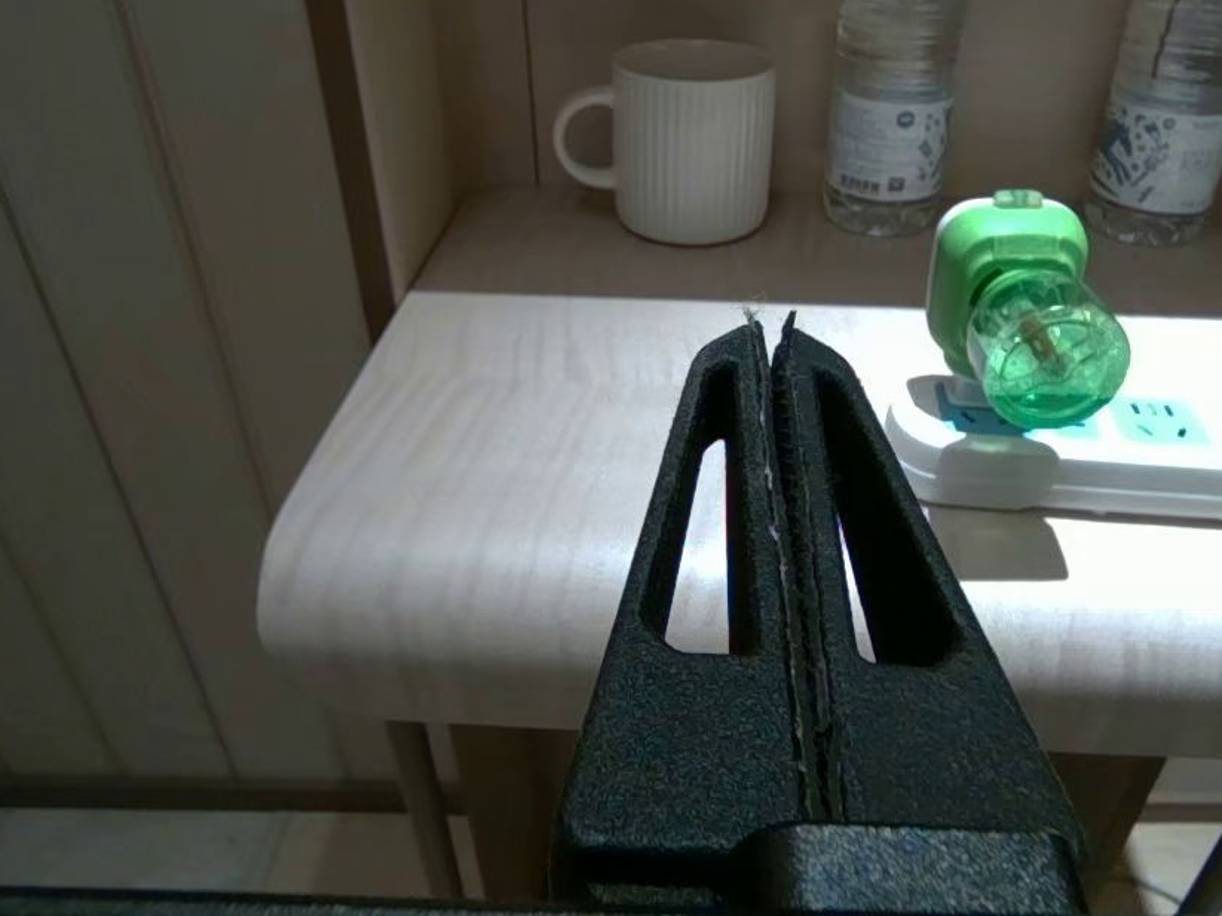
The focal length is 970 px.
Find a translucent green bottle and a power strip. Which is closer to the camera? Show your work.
Translucent green bottle: at (1020, 324), depth ≈ 30.4 cm
Power strip: at (1173, 458), depth ≈ 34.5 cm
Compare the depths: 30.4 < 34.5
Closer to the camera: translucent green bottle
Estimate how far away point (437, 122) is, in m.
0.544
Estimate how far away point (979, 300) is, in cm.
32.7
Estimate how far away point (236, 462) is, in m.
0.817
